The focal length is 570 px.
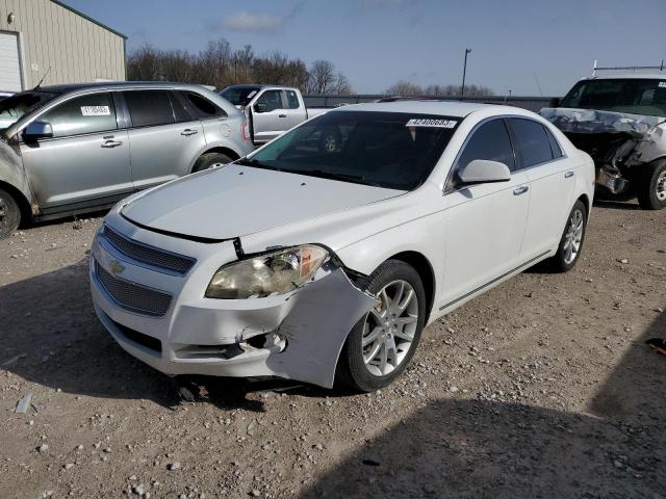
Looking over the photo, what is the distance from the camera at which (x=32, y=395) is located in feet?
10.3

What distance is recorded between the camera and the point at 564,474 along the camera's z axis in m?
2.66

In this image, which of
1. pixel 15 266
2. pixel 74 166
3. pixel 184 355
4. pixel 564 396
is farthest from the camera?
pixel 74 166

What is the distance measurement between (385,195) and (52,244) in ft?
13.4

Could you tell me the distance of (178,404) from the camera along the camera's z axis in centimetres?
310

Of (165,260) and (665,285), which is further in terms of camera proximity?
(665,285)

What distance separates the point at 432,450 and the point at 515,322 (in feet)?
6.21

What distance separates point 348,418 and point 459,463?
2.05 feet

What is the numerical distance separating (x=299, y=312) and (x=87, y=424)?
1.24 meters

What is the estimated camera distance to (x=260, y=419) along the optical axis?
301 centimetres

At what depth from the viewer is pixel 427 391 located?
3.35 meters

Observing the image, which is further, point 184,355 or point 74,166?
point 74,166

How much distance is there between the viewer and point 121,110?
22.3 feet

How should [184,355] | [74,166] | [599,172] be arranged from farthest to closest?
[599,172]
[74,166]
[184,355]

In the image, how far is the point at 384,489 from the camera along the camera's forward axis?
253cm

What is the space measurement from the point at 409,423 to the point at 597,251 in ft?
14.6

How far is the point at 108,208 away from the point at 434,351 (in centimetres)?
483

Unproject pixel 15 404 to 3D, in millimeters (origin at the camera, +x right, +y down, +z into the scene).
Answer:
(-1705, 835, 3057)

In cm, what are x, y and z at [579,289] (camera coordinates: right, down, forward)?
(224, 37, 520)

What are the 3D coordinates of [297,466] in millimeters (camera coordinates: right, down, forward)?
(-168, 1018, 2674)

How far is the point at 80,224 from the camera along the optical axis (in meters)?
6.79

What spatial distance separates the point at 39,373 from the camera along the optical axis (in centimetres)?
336

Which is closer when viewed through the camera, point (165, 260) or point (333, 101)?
point (165, 260)
